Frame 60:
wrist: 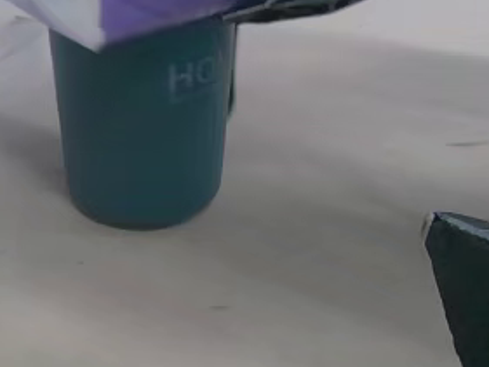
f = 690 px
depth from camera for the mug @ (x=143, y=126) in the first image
About 10.3 inches.
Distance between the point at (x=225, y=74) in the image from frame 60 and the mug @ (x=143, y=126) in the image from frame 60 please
About 1.5 inches.
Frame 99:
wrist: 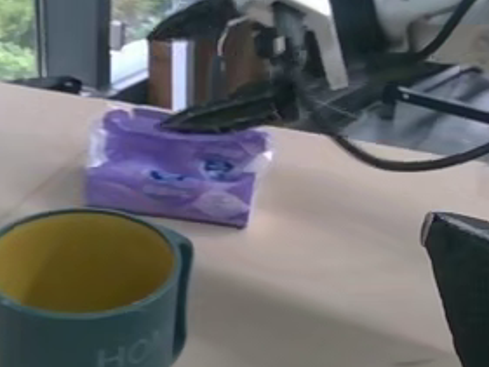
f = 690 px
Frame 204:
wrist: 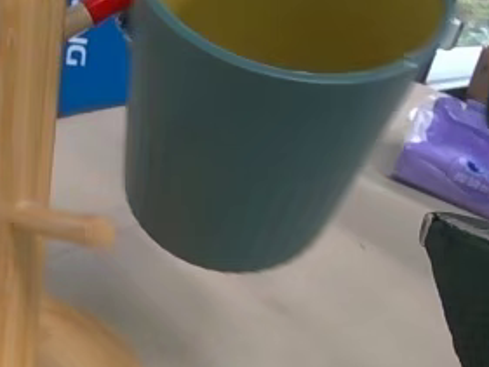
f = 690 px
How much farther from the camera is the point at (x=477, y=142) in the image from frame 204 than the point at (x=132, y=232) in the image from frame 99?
10.2 inches.
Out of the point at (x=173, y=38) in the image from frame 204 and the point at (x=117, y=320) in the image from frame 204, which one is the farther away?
The point at (x=117, y=320) in the image from frame 204.
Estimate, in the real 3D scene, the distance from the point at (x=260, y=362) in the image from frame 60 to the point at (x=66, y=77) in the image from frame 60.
About 4.9 inches.
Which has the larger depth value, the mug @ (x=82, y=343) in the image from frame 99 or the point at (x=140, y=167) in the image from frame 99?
The point at (x=140, y=167) in the image from frame 99.
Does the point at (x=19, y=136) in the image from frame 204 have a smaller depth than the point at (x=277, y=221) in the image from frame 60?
Yep.
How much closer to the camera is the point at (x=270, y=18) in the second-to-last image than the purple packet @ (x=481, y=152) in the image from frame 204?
7.7 inches.
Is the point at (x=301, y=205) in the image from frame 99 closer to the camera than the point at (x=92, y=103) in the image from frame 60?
Nope.
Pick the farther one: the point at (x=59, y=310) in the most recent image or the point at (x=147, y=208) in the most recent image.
The point at (x=59, y=310) in the most recent image.
